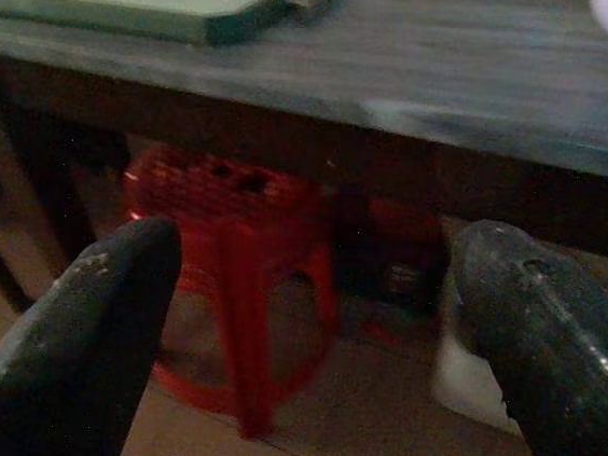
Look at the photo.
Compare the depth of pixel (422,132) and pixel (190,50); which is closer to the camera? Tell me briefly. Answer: The closer one is pixel (422,132).
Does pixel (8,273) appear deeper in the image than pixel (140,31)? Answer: Yes.
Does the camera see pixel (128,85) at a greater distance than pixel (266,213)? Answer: No.
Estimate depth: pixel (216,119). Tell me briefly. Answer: Looks like 0.296m.
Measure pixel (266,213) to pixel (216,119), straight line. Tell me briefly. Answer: I'd say 0.257m.
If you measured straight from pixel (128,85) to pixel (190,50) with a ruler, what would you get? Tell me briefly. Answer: Around 0.051m.
